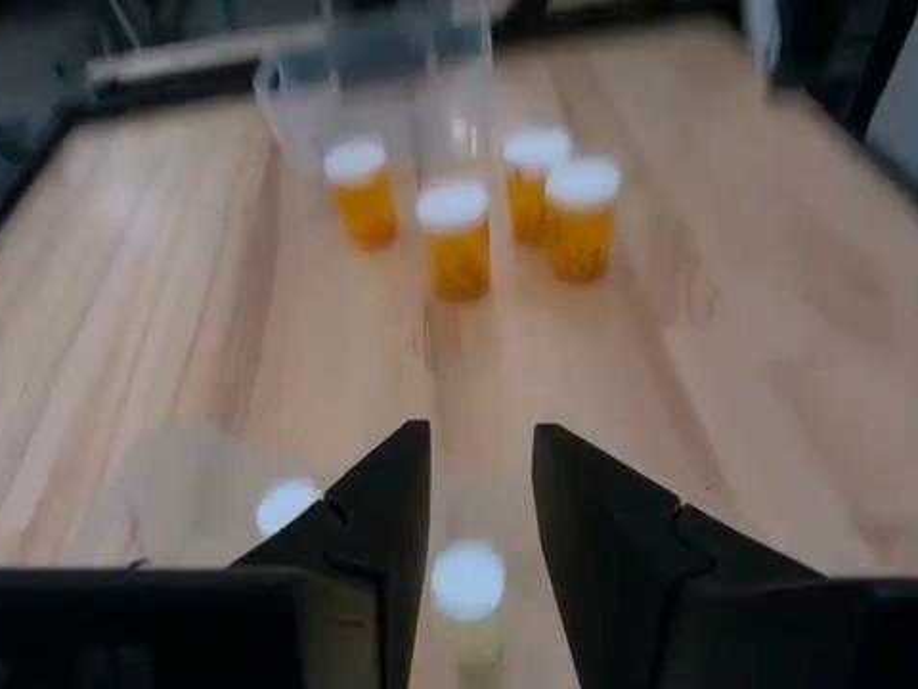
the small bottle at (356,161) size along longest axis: 79 millimetres
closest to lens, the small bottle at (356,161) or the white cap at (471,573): the white cap
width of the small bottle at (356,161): 41 millimetres
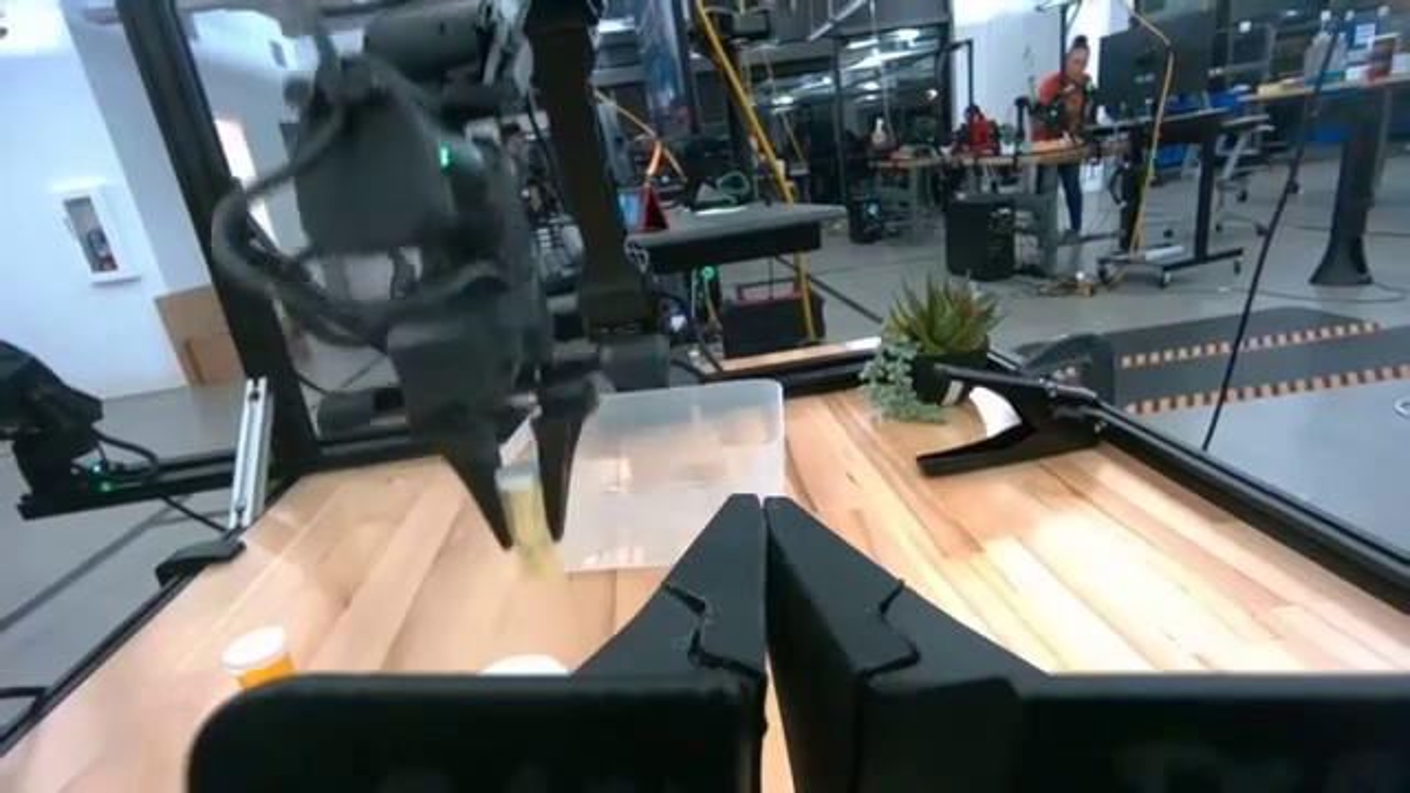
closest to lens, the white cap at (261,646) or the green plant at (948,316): the white cap
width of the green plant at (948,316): 90 millimetres
